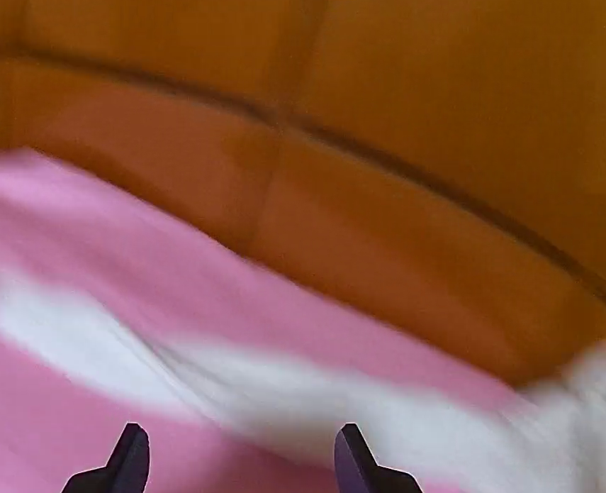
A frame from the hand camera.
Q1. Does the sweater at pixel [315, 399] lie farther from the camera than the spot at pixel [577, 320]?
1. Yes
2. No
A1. 2

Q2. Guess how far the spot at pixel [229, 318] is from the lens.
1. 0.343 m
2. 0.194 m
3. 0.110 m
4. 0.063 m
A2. 1

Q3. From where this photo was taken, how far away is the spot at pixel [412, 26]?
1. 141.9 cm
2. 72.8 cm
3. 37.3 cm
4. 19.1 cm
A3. 3

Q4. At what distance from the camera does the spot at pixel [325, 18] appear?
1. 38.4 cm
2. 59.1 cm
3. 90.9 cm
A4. 1

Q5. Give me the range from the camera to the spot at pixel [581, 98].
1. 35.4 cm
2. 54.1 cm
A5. 1

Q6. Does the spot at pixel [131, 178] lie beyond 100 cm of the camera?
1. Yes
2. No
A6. 2

